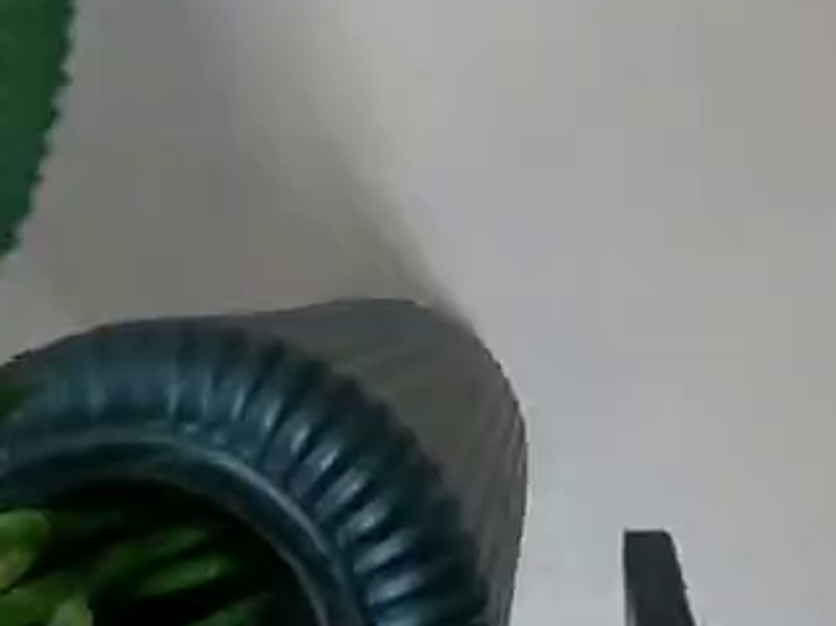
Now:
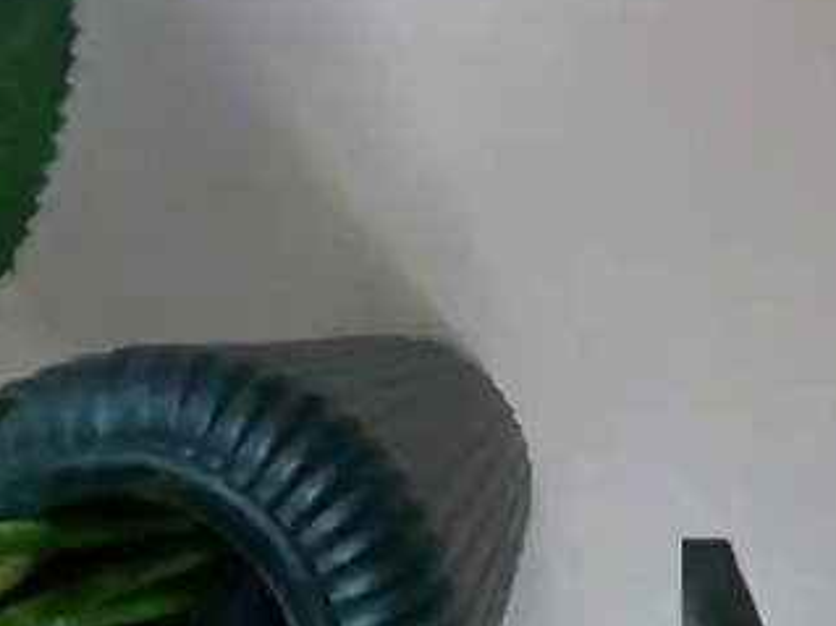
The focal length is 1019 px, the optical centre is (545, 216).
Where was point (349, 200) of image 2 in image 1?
[361, 172]
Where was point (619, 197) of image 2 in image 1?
[632, 204]
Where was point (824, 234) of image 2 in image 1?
[822, 264]
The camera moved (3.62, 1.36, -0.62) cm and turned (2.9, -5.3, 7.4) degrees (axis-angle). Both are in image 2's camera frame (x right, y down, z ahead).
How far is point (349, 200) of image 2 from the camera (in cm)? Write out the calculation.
Match in image 1: (361, 172)
Lens distortion: small
Without the rotation = (361, 172) rotated by (-2.9, 5.3, -7.4) degrees = (456, 241)
Shift in x = 456 − 349 = 107 px
Pixels from centre = 456 − 545 = -89 px
Depth = (focal length × move right − pixels from centre × move ahead) ÷ shift = (1019 × 3.62 − (-89) × (-0.62)) ÷ 107 = (3688.78 − 55.18) ÷ 107 = 3633.6 ÷ 107 = 34.0 cm
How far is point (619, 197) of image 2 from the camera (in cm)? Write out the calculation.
Match in image 1: (632, 204)
Lens distortion: small
Without the rotation = (632, 204) rotated by (-2.9, 5.3, -7.4) degrees = (729, 238)
Shift in x = 729 − 619 = 110 px
Pixels from centre = 729 − 545 = 184 px
Depth = (focal length × move right − pixels from centre × move ahead) ÷ shift = (1019 × 3.62 − 184 × (-0.62)) ÷ 110 = (3688.78 − (-114.08)) ÷ 110 = 3802.86 ÷ 110 = 34.6 cm
